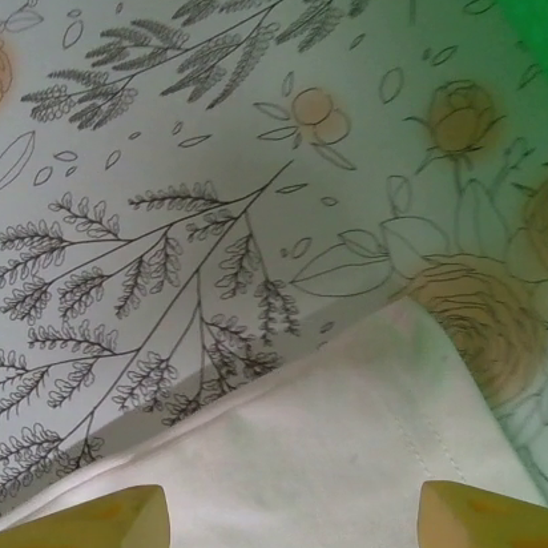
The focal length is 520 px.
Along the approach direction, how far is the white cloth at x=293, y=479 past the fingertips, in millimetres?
32
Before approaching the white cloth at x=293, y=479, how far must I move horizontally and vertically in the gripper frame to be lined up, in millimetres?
right 1, down 23
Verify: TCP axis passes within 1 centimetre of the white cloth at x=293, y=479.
No
